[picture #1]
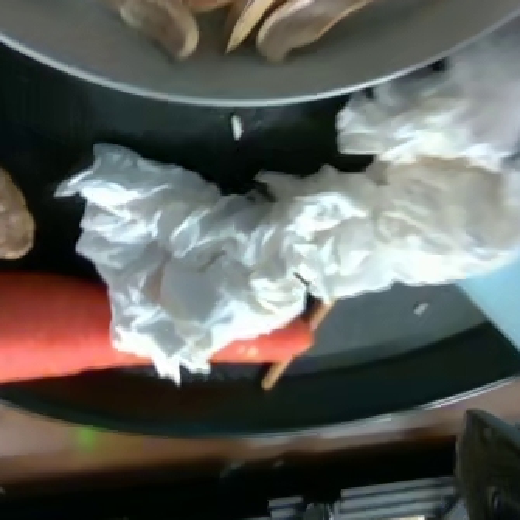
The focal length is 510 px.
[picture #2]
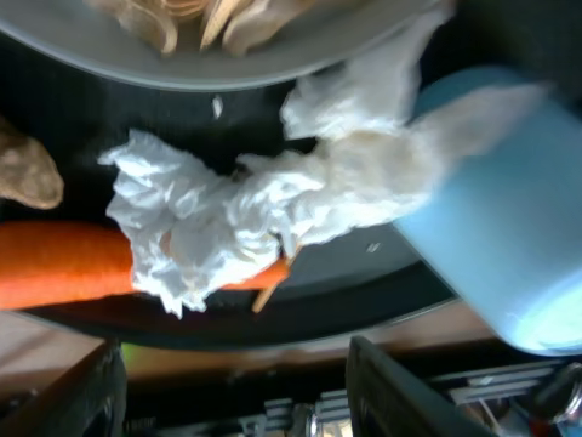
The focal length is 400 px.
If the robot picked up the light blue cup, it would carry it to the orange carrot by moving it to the left in the frame.
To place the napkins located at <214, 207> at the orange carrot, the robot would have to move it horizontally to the left in the image.
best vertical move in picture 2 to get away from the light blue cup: down
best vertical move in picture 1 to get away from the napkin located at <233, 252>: down
